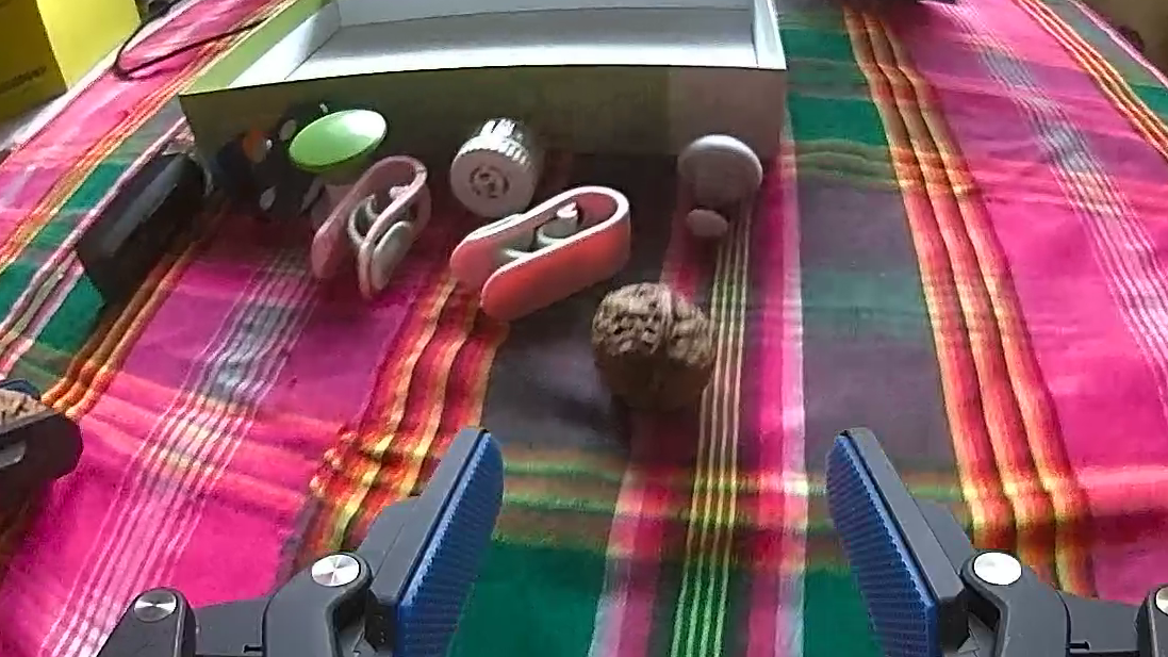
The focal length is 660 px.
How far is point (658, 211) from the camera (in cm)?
20.3
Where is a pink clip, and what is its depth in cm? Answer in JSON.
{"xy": [547, 247], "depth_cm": 16.6}
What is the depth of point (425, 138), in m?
0.219
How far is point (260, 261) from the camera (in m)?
0.189
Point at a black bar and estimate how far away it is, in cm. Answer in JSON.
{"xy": [137, 226], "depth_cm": 17.9}
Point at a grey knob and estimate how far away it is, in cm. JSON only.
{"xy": [720, 170], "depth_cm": 19.0}
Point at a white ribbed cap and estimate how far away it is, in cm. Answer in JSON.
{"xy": [494, 165], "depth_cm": 18.8}
